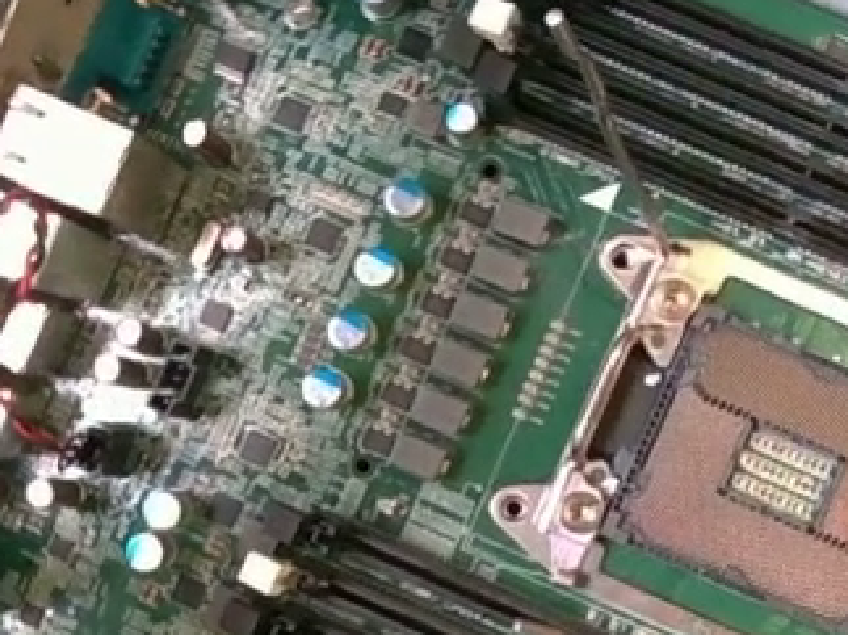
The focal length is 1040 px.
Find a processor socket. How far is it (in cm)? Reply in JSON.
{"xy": [786, 471], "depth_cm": 21.1}
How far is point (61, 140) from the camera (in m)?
0.188
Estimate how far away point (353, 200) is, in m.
0.216
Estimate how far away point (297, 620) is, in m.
0.207
